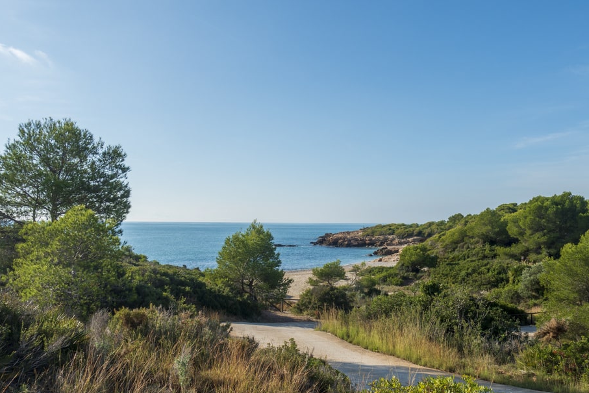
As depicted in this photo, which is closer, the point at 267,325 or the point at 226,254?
the point at 267,325

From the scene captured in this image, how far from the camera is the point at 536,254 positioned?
1353 inches

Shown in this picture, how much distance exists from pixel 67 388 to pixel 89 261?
644 cm

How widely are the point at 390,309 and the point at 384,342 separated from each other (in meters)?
2.38

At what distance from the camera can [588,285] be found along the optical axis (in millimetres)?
16004

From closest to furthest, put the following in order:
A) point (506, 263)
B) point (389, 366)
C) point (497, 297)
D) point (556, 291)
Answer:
point (389, 366), point (556, 291), point (497, 297), point (506, 263)

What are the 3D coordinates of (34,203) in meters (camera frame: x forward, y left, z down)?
(17.90, 10.52, 0.36)

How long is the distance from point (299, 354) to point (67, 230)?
6.54 metres

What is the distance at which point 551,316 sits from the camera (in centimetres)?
1549

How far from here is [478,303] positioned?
35.0ft

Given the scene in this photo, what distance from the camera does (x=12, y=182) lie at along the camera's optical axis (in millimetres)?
17410

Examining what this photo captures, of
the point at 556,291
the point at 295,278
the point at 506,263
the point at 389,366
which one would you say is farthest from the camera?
the point at 295,278

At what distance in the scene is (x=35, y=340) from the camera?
4961 mm

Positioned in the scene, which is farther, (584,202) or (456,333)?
(584,202)

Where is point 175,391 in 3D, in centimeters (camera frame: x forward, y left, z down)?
(461, 131, 218)

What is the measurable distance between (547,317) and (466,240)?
33.6 metres

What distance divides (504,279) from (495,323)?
23038 mm

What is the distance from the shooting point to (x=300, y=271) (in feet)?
194

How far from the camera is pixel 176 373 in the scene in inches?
194

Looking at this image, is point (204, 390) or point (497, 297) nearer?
point (204, 390)

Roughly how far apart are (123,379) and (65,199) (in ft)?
51.4

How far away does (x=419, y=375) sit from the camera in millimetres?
7143

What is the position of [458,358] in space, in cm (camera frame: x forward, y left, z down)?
(826, -349, 345)
